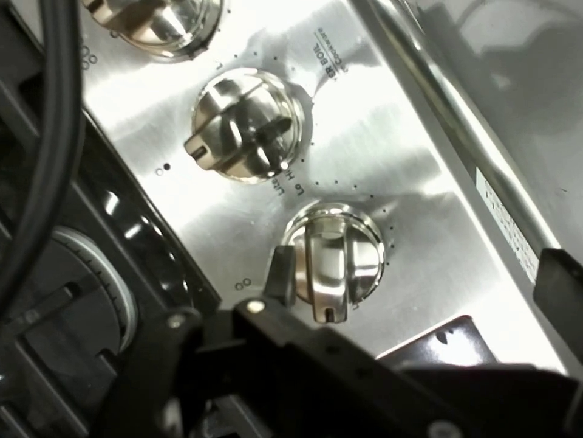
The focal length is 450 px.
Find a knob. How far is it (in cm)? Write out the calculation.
Position in the image: (332, 235)
Edges: (323, 204), (350, 306)
Size in pixels = √((350 - 323)² + (306 - 204)²) = 106 px
Actual size ≈ 5.1 cm
Depth = focal length × actual size / size in pixels = 450 × 5.1 / 106 = 21.7 cm
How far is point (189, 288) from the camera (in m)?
0.251
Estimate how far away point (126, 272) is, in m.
0.232
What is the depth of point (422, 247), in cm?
22.3
